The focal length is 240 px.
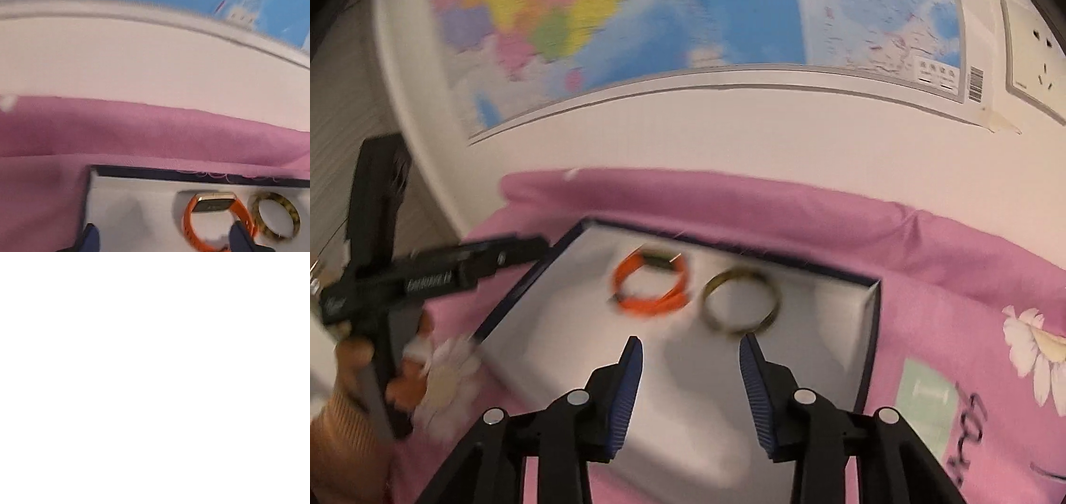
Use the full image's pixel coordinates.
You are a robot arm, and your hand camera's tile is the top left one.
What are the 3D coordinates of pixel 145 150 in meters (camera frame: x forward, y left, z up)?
(0.278, 0.011, -0.028)

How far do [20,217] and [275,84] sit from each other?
0.313 meters

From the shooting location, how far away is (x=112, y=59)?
0.801ft

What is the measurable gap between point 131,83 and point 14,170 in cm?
15.4

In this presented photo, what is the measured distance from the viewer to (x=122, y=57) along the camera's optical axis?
24.4 centimetres

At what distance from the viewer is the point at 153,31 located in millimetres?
231

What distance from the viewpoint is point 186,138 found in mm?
279

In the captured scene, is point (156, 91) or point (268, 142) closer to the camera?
point (156, 91)

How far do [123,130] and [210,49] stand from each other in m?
0.130

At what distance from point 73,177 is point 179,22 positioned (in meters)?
0.182

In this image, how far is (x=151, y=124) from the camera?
0.881 ft

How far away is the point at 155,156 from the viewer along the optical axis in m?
0.283

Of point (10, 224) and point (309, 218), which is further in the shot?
point (309, 218)

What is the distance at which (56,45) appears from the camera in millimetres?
227

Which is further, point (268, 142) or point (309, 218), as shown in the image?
point (268, 142)

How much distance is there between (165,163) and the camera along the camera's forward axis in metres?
0.228

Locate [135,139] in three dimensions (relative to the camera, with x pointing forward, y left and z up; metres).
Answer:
(0.272, 0.023, -0.015)

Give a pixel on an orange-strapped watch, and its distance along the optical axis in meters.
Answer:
[214,225], 0.204 meters

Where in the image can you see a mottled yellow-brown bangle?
(277,220)
